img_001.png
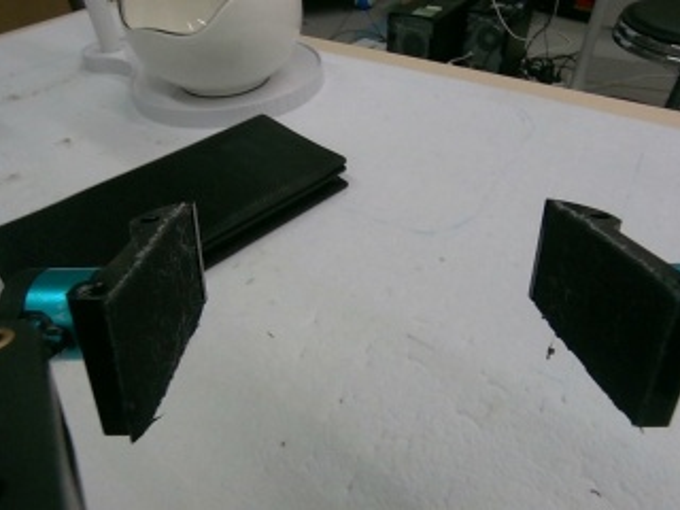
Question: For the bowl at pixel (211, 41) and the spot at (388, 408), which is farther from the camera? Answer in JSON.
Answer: {"value": "bowl at pixel (211, 41)"}

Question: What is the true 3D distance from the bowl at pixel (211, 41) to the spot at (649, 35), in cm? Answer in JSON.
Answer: {"value_cm": 86.3}

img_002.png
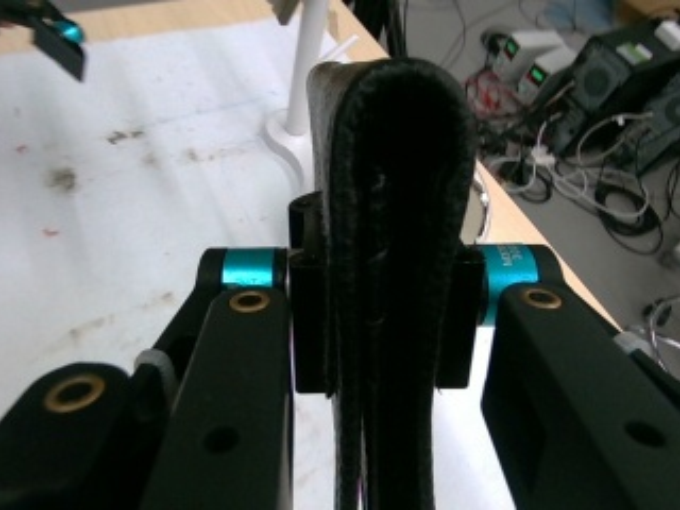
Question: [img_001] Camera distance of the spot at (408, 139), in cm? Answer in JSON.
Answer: {"value_cm": 32.9}

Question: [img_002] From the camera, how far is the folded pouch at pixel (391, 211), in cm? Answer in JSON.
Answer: {"value_cm": 6.9}

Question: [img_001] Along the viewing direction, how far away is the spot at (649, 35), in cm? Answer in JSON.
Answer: {"value_cm": 83.0}

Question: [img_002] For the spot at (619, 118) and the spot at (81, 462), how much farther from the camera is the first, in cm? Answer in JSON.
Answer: {"value_cm": 138.2}

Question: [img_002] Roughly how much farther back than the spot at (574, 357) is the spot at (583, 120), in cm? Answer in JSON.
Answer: {"value_cm": 138.0}

